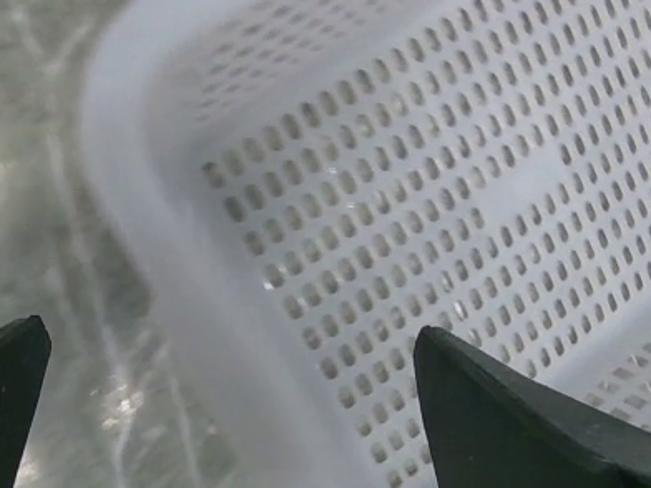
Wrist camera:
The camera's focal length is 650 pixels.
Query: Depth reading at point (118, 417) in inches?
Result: 9.7
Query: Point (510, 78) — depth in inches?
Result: 12.3
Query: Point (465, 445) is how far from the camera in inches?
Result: 4.7
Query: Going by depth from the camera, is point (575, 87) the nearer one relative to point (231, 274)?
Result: no
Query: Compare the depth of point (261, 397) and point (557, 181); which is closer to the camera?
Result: point (261, 397)
